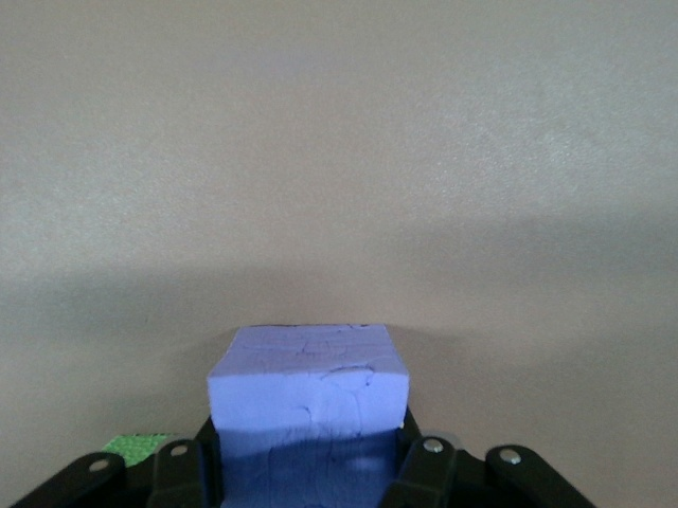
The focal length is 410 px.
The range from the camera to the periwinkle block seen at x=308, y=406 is 12.0cm.
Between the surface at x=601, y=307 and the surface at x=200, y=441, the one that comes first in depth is the surface at x=200, y=441.
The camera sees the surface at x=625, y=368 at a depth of 18.4cm.
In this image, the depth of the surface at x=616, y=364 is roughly 18.4cm.
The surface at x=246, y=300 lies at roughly 18.2cm from the camera.
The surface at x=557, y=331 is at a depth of 18.3cm.
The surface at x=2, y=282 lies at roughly 18.2cm from the camera.
